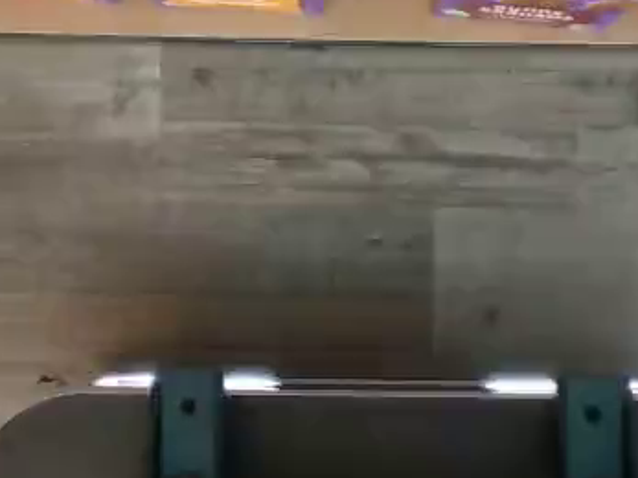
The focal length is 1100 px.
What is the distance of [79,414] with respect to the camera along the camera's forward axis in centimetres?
66.1

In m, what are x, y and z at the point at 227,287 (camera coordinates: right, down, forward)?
(-0.084, 0.044, 1.003)

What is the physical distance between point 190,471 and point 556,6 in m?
0.454

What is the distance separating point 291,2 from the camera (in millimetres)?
872

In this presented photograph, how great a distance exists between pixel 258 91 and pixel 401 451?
439 millimetres

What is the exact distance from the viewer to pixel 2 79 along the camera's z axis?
100.5 centimetres

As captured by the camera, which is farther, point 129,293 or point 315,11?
point 129,293

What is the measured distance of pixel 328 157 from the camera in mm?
1000

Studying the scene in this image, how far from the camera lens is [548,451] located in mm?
660

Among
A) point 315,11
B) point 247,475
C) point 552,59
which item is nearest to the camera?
point 247,475

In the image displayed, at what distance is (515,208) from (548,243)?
43 millimetres

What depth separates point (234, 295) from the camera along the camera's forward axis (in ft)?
3.291

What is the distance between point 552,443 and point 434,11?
0.409 metres

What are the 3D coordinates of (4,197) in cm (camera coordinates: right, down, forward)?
(-28.6, -3.8, 100.7)

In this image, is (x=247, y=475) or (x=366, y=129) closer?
(x=247, y=475)

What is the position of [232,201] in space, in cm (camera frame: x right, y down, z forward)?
(-7.9, -3.4, 100.2)

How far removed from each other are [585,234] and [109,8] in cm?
46.1

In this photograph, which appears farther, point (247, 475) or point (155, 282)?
point (155, 282)

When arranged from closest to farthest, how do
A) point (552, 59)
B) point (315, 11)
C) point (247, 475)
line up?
point (247, 475) < point (315, 11) < point (552, 59)

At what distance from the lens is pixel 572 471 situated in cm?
63.6

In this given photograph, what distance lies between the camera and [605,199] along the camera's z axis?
3.262ft

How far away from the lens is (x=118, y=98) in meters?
1.003

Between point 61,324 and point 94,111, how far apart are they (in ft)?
0.643
